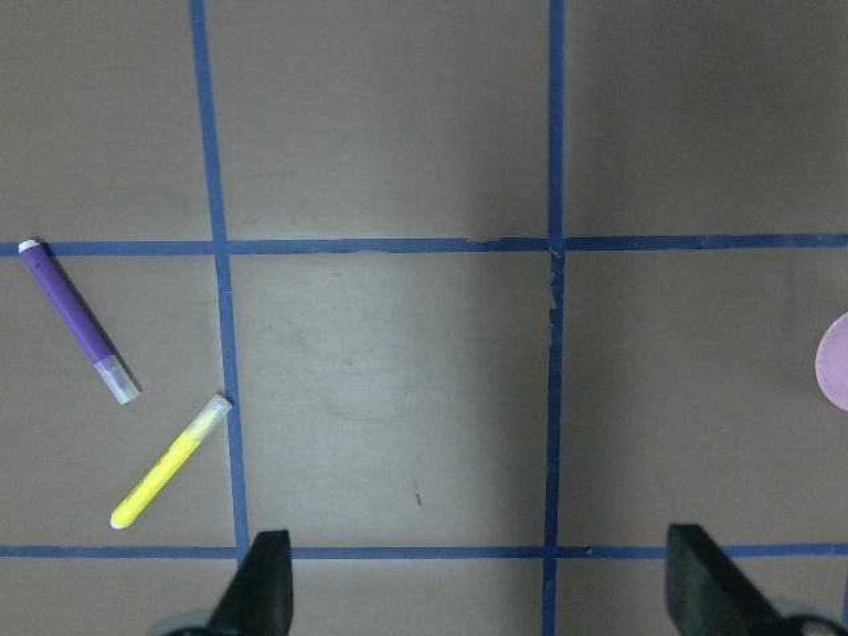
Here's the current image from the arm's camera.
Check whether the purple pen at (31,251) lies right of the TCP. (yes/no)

no

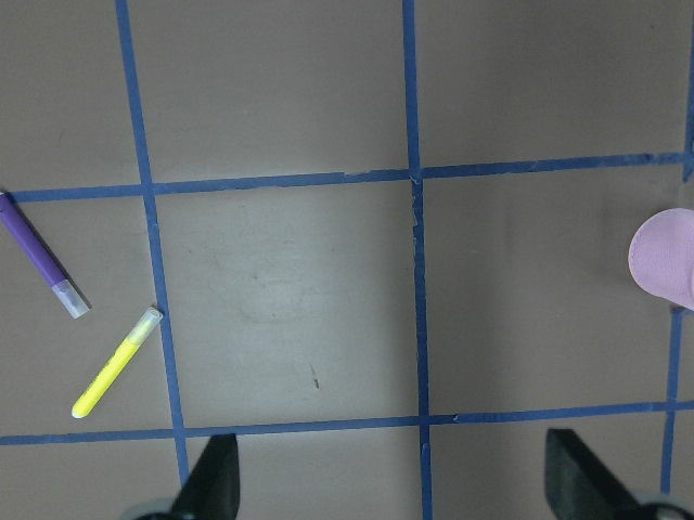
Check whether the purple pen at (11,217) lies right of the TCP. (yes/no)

no

